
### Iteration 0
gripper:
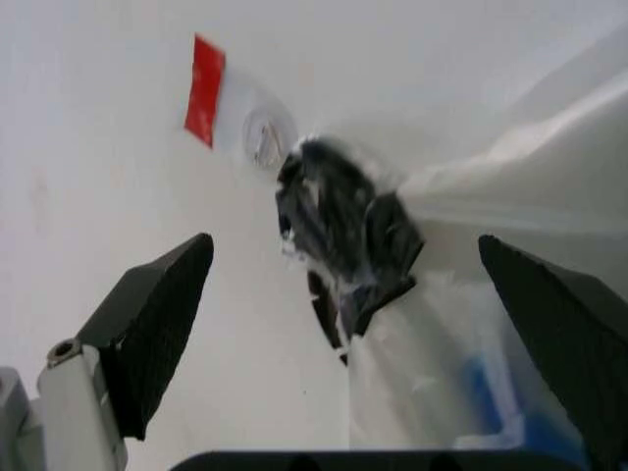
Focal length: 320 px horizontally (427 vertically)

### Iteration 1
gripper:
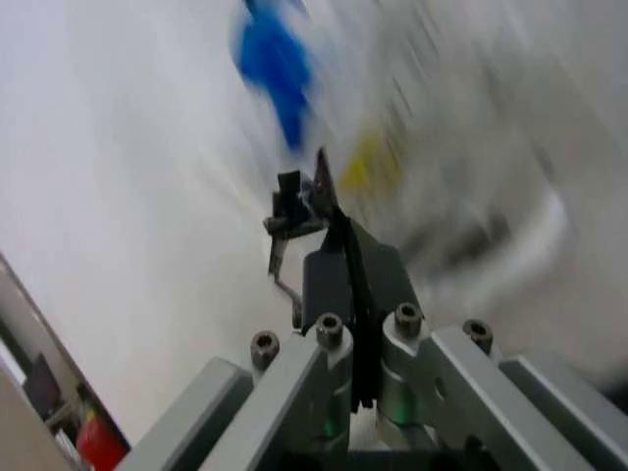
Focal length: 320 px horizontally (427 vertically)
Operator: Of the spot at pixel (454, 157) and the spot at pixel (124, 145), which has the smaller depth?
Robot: The spot at pixel (454, 157).
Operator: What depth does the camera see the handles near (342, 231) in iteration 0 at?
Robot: 16.4 cm.
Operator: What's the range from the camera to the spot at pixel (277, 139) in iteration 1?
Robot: 39.8 cm.
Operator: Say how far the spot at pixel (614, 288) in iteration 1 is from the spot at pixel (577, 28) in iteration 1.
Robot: 20.9 cm.
